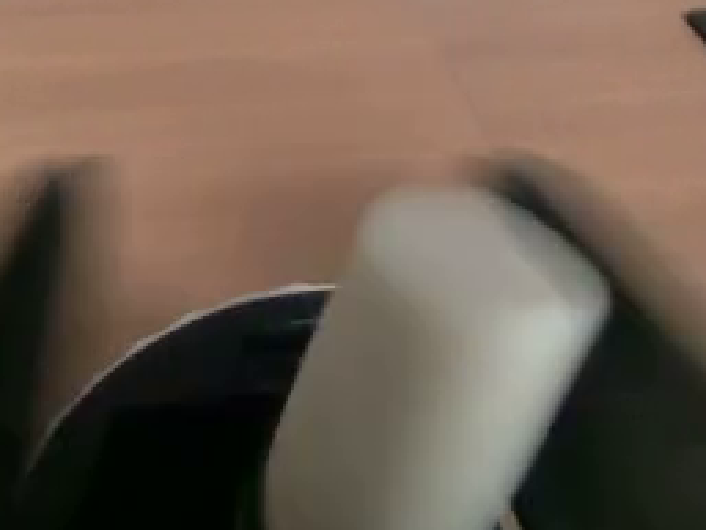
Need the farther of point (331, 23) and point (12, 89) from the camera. Point (331, 23) sits farther back.
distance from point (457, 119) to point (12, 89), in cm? Around 27.7 cm, point to point.
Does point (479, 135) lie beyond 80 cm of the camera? no
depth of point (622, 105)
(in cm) Somewhere near 63.3 cm.
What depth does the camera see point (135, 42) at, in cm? About 56.5 cm from the camera.
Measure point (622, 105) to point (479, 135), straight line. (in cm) Best guess: 11.9 cm.
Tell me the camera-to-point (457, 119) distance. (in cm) 58.3 cm or so.
